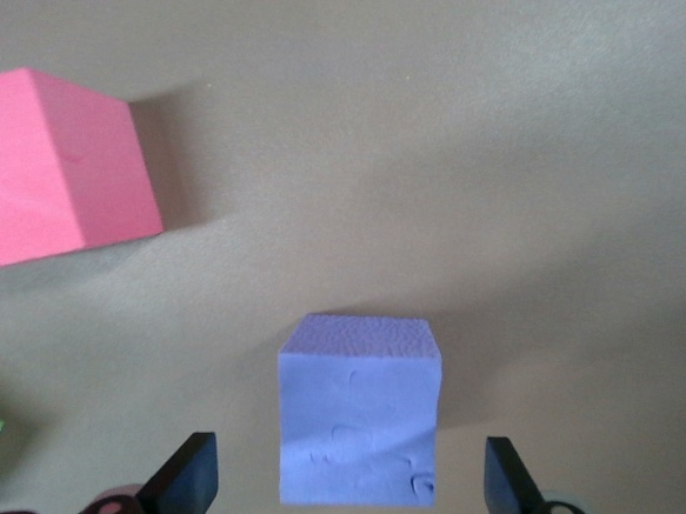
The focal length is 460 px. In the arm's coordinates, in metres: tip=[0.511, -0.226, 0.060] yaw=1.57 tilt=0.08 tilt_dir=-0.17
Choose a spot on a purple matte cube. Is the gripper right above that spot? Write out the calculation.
Purple matte cube: pixel (359, 413)
Spot straight below the gripper: (352, 452)
Offset right in the picture ≈ 0.003 m
Offset up in the picture ≈ 0.016 m
Picture right, in the arm's axes = (cos(yaw), sin(yaw)) = (cos(1.57), sin(1.57)) = (0.001, 1.000)
Picture up, in the arm's axes = (-sin(yaw), cos(yaw)) = (-1.000, 0.001)
Move = offset right * picture right + offset up * picture up = 0.003 * (0.001, 1.000) + 0.016 * (-1.000, 0.001) = (-0.016, 0.003) m
Goal = tip + move = (0.511, -0.226) + (-0.016, 0.003) = (0.495, -0.223) m
Distance to move = sqrt((-0.016)^2 + 0.003^2) = 0.016 m
Lined up (within 0.02 m)? 0.016 < 0.02, so yes
